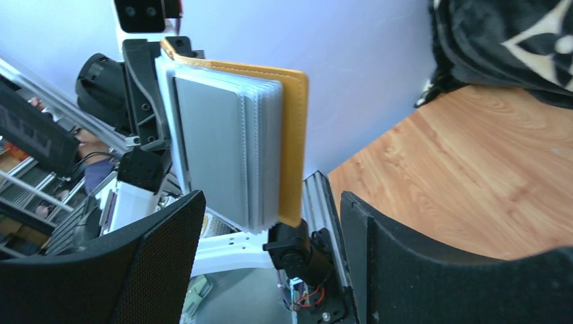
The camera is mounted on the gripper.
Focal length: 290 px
1. What's the approach distance from the fingertips to the card holder at (293, 79)?
Options: 3.5 cm | 1.5 cm | 2.3 cm | 5.3 cm
3.5 cm
2. Where does the card holder at (293, 79) sit, left or right, with respect to the gripper?
Options: left | right
right
